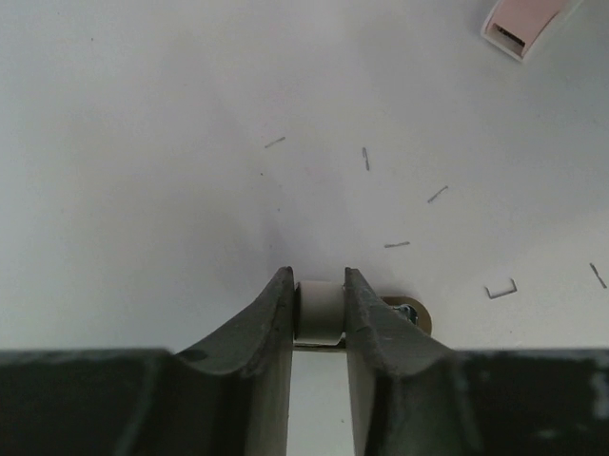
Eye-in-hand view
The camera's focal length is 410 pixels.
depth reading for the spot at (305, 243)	8.5 inches.
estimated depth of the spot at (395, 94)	8.5 inches.
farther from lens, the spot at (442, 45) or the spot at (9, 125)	The spot at (9, 125).
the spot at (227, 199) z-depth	9.1 inches.
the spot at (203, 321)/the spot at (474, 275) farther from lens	The spot at (203, 321).
